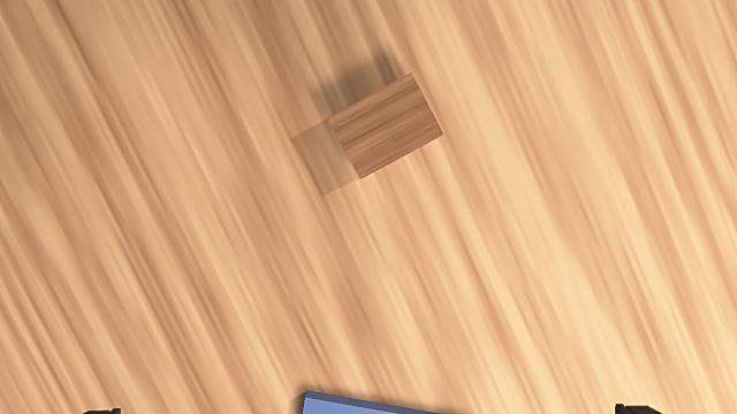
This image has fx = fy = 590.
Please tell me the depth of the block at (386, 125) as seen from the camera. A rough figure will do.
Roughly 210 mm.
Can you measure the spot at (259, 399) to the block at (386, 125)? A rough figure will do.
Close to 122 mm.
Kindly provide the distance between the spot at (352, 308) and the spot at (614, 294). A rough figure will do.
I get 102 mm.
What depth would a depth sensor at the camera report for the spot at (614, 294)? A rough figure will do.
230 mm, roughly.
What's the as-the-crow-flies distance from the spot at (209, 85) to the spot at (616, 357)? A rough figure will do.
Roughly 190 mm in a straight line.
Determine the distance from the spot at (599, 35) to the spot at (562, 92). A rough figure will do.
Around 24 mm, point to point.
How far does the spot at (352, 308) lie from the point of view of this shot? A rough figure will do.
Approximately 234 mm.
